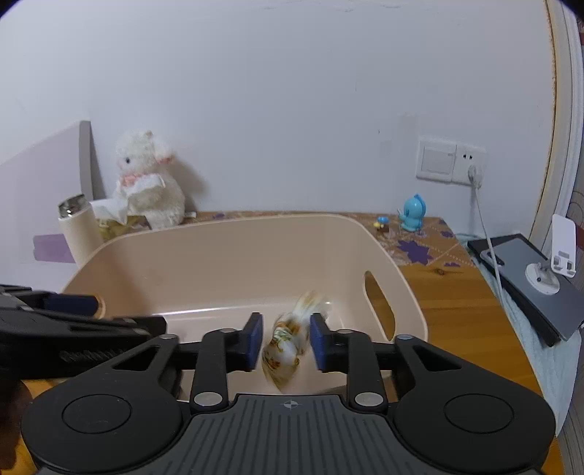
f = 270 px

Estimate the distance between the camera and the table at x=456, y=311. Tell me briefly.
Maybe 30.9 cm.
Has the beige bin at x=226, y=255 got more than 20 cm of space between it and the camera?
yes
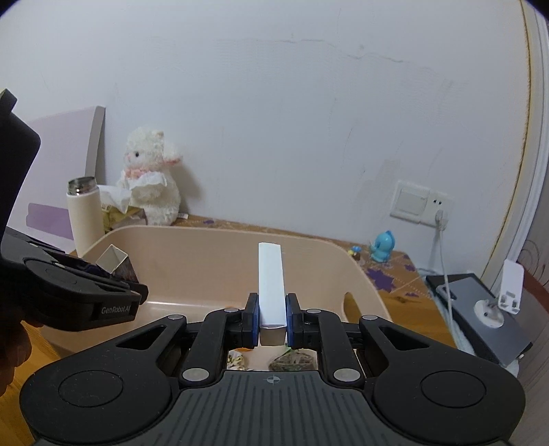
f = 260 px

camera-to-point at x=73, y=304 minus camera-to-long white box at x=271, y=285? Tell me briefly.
Approximately -4.7 cm.
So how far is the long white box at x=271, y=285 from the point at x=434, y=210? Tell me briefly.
I'd say 57.9 cm.
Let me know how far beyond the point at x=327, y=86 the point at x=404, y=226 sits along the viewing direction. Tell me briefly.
The point at x=404, y=226 is 11.2 cm farther back.
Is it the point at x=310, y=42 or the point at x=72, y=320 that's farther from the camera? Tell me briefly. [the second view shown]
The point at x=310, y=42 is deeper.
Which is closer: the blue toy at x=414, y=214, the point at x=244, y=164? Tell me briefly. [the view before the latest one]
I'd say the blue toy at x=414, y=214.
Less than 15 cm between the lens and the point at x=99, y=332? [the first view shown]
yes
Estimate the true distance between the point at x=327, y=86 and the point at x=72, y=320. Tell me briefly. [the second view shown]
Somewhere around 56.3 cm.
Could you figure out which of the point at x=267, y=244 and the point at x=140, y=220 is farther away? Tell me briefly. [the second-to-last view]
Probably the point at x=140, y=220.
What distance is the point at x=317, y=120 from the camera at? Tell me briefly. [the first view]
Depth: 48.2 cm.
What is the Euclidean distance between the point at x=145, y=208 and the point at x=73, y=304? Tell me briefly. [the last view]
My estimate is 44.9 cm.
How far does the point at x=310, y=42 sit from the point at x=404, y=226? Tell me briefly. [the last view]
Close to 48.4 cm.
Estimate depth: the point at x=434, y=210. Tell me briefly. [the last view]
Depth: 54.3 cm.
